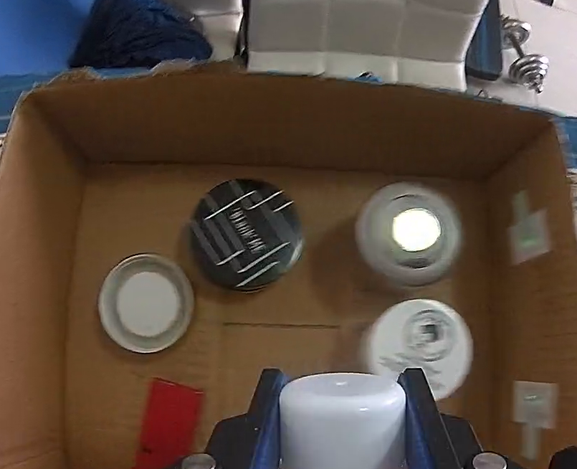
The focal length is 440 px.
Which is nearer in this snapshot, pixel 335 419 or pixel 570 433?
pixel 335 419

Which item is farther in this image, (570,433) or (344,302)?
(344,302)

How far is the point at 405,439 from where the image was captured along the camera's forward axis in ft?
0.322

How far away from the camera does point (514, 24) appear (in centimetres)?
120.0

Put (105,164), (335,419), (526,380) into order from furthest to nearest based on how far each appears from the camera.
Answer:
(105,164)
(526,380)
(335,419)

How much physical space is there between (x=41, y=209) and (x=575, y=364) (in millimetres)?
338

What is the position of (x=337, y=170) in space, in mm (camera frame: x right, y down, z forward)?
(36, -48, 326)

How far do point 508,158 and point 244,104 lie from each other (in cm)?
18.9

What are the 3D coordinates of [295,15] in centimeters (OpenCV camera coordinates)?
(0.4, -36.0, 66.2)

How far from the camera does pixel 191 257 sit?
30.4 centimetres

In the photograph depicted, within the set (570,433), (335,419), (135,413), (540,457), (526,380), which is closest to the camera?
(335,419)

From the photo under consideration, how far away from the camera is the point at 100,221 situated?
1.008 ft

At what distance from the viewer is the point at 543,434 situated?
21.8 cm

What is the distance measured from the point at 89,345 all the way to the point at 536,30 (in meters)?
1.720

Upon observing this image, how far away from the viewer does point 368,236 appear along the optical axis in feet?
0.847

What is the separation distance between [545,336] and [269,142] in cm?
22.1

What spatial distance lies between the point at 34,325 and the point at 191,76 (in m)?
0.179

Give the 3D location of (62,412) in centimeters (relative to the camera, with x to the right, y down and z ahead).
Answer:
(-16.5, 12.2, 26.6)

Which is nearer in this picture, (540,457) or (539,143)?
(540,457)

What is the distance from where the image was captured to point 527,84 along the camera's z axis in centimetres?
117.9

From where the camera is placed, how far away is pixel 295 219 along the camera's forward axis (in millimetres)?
291

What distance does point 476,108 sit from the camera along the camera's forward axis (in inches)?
9.38

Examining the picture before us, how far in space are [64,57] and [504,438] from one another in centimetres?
76.0
